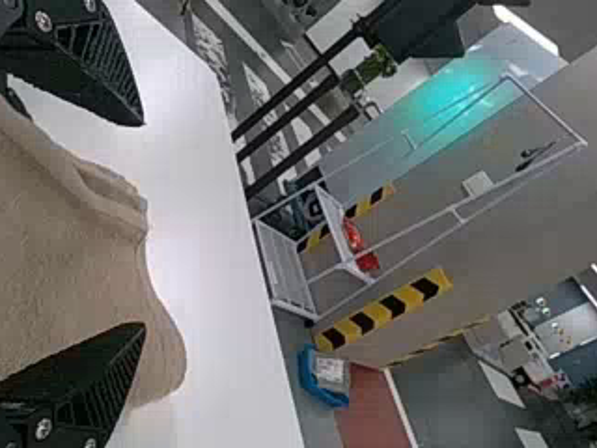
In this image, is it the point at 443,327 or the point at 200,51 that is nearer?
the point at 443,327

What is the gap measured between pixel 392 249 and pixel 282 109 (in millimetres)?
3157

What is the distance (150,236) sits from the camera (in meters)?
0.398

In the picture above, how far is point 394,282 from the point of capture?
2.093 metres

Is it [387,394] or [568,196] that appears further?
[387,394]

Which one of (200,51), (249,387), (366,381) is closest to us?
(249,387)

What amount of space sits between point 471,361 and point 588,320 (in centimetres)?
734.5

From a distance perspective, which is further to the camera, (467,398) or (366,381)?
(467,398)

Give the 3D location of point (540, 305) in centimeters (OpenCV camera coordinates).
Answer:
(639.9, 215.1, 1059.5)

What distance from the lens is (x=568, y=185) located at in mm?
1774

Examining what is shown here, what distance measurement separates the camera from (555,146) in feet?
6.090

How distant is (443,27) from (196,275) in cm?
184.3

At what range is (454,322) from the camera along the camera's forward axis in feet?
7.828

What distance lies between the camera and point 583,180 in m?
1.745

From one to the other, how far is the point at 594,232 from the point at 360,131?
142.1 cm

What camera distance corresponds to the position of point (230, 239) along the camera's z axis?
1.671ft

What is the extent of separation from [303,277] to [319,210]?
1.596 feet

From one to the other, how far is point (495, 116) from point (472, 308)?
1.074 metres

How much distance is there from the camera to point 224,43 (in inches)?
169.94

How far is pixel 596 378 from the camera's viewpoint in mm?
10939

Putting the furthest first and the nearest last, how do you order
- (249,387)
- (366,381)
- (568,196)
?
(366,381)
(568,196)
(249,387)

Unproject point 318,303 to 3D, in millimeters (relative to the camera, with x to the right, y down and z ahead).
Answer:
(112, 452, 2313)

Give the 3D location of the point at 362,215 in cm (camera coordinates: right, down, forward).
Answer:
(38.0, -5.0, 239.2)
